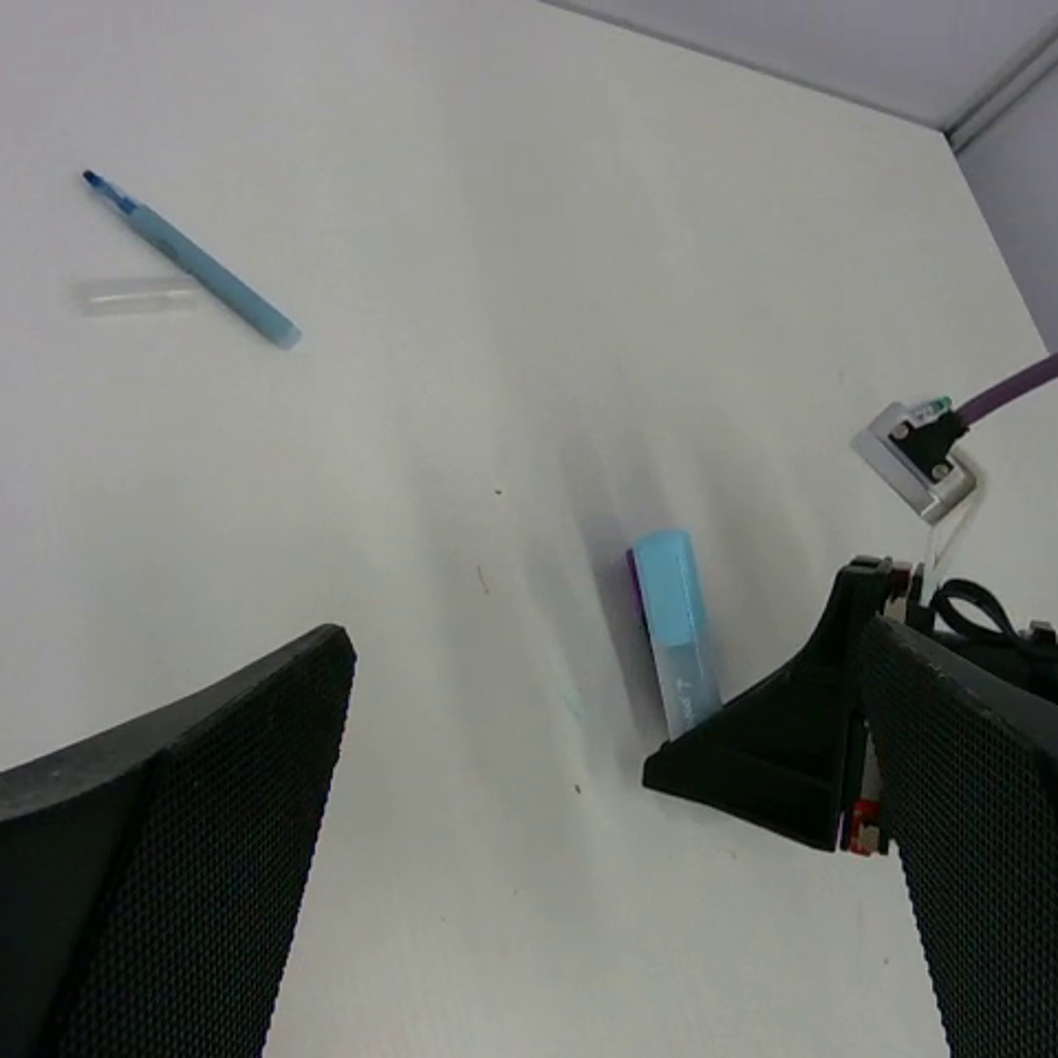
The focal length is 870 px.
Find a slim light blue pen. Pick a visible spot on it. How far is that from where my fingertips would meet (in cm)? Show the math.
Where the fingertips would meet: pixel (599, 640), depth ~ 14.9 cm
Slim light blue pen: pixel (144, 219), depth ~ 35.5 cm
Ahead = object depth - fingertip depth = 35.5 - 14.9 = 20.6 cm
Right of the fingertips ~ -19.1 cm
Down from the fingertips ~ -14.8 cm
Straight-line distance = sqrt(ahead**2 + right**2 + down**2) = sqrt(20.6**2 + (-19.1)**2 + (-14.8)**2) = 31.8 cm
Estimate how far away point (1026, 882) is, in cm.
9.2
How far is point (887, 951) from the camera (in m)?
0.410
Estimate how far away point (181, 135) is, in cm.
38.8
